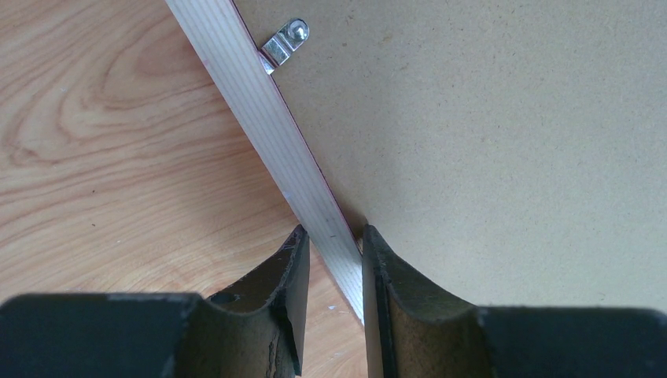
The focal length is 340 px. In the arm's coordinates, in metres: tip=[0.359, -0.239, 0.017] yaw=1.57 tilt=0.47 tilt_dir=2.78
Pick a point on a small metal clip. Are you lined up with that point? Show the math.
Small metal clip: pixel (285, 41)
Going straight down, the gripper lands at: (336, 231)
Gap right in the image ~ -0.018 m
Gap up in the image ~ 0.076 m
Image right, in the arm's axes = (cos(yaw), sin(yaw)) = (cos(1.57), sin(1.57)) = (0.001, 1.000)
Image up, in the arm's axes = (-sin(yaw), cos(yaw)) = (-1.000, 0.001)
Move = gap right * image right + gap up * image up = -0.018 * (0.001, 1.000) + 0.076 * (-1.000, 0.001) = (-0.076, -0.018) m
Goal = tip + move = (0.359, -0.239) + (-0.076, -0.018) = (0.283, -0.257) m
Length of the move = sqrt((-0.076)**2 + (-0.018)**2) = 0.078 m
Lined up (within 0.02 m)? 0.078 >= 0.02, so no
